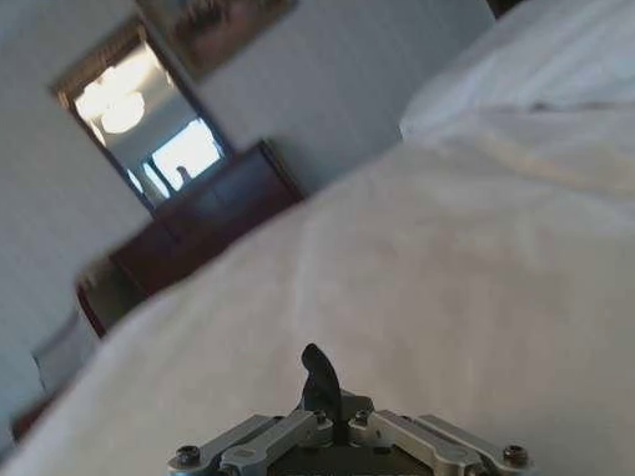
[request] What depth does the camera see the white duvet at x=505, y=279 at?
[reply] Measured from the camera, the white duvet at x=505, y=279 is 0.328 meters away.
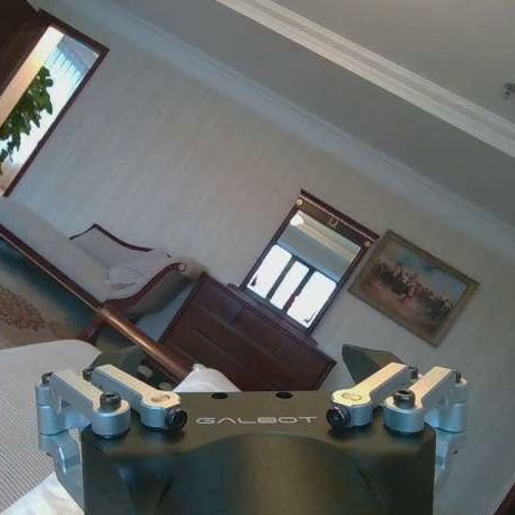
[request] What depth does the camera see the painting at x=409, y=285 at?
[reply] Measured from the camera, the painting at x=409, y=285 is 3.495 meters away.
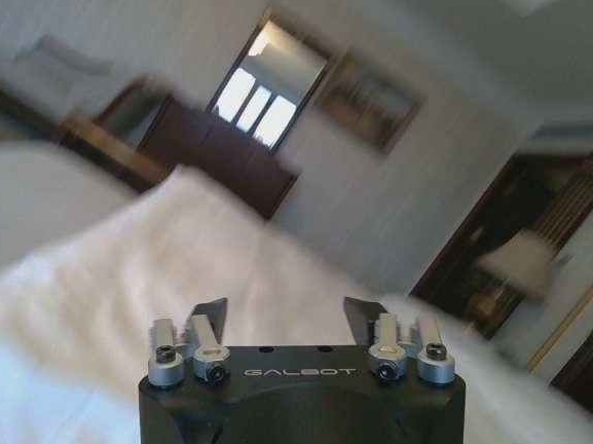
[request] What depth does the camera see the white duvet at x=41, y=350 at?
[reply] Measured from the camera, the white duvet at x=41, y=350 is 0.337 meters away.
